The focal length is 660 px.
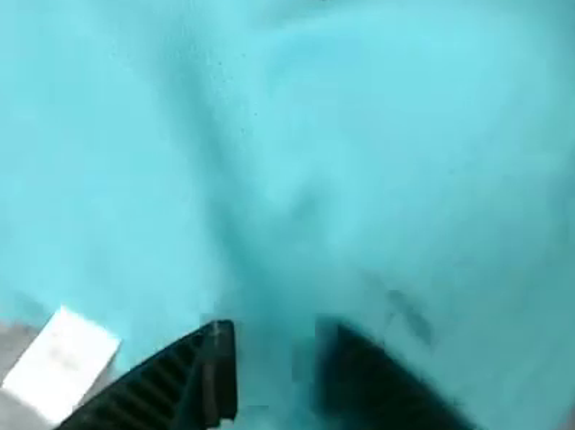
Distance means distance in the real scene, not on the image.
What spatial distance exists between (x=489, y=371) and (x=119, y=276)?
7.3 cm

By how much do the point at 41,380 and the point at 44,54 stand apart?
76mm

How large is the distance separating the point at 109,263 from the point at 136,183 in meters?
0.02

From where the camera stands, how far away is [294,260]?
0.12 metres

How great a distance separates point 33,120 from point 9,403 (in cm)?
7.1

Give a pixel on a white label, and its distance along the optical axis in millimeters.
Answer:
(62, 360), 149 millimeters

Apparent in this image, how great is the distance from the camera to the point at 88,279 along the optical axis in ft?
0.43

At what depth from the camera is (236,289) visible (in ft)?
0.41

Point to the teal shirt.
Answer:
[305,95]

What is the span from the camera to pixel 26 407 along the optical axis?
154mm

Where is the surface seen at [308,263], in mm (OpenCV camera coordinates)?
(4, 9, 123)

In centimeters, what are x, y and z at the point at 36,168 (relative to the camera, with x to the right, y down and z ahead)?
(-4.8, -0.9, 12.6)

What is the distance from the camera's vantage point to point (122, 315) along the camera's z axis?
5.26 inches

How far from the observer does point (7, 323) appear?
0.482 ft

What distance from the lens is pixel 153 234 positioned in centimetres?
12.6

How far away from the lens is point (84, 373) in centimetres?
15.0
